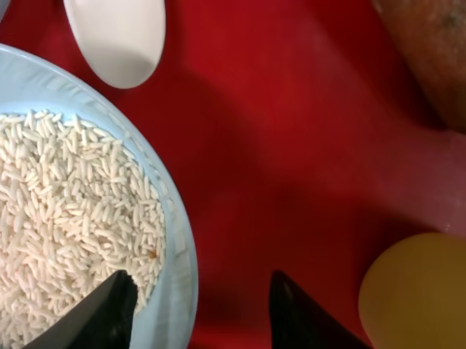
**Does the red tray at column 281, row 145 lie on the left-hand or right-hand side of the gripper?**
right

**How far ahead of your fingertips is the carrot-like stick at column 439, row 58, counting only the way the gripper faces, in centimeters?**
3.7 centimeters

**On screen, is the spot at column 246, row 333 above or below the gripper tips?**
below

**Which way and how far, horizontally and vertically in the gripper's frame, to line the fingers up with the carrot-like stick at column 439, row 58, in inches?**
3.1 inches right / 2.4 inches up

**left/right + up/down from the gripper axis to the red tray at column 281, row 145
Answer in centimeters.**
3.1 centimeters right / 2.9 centimeters up

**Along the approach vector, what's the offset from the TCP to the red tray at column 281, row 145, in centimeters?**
4.3 centimeters

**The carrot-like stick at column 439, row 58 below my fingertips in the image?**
no

